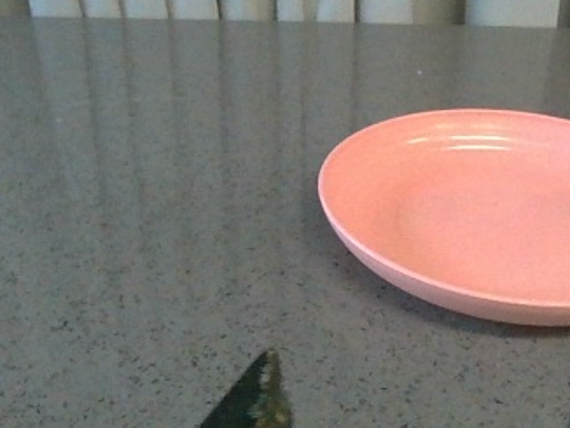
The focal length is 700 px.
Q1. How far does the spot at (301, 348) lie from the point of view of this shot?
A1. Looks like 27.5cm.

